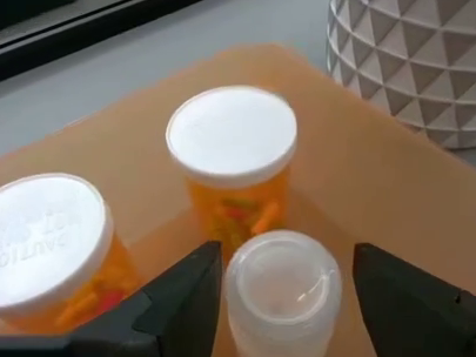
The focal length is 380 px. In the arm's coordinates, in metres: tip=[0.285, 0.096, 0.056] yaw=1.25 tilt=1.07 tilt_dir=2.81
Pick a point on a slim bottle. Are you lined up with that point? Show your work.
Slim bottle: pixel (280, 328)
Spot straight below the gripper: (290, 257)
Offset right in the image ≈ -0.004 m
Offset up in the image ≈ -0.020 m
Image right, in the arm's axes = (cos(yaw), sin(yaw)) = (cos(1.25), sin(1.25)) = (0.315, 0.949)
Image up, in the arm's axes = (-sin(yaw), cos(yaw)) = (-0.949, 0.315)
Move = offset right × image right + offset up × image up = -0.004 × (0.315, 0.949) + (-0.020) × (-0.949, 0.315) = (0.018, -0.010) m
Goal = tip + move = (0.285, 0.096) + (0.018, -0.010) = (0.303, 0.086) m
Length of the move = √(0.018² + (-0.010)²) = 0.021 m
Lined up (within 0.02 m)? 0.021 ≥ 0.02, so no
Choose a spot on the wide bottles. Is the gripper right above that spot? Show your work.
Wide bottles: pixel (25, 241)
Spot straight below the gripper: (290, 257)
Offset right in the image ≈ -0.074 m
Offset up in the image ≈ 0.001 m
Image right, in the arm's axes = (cos(yaw), sin(yaw)) = (cos(1.25), sin(1.25)) = (0.315, 0.949)
Image up, in the arm's axes = (-sin(yaw), cos(yaw)) = (-0.949, 0.315)
Move = offset right × image right + offset up × image up = -0.074 × (0.315, 0.949) + 0.001 × (-0.949, 0.315) = (-0.024, -0.070) m
Goal = tip + move = (0.285, 0.096) + (-0.024, -0.070) = (0.261, 0.026) m
Length of the move = √((-0.024)² + (-0.070)²) = 0.074 m
Lined up (within 0.02 m)? 0.074 ≥ 0.02, so no
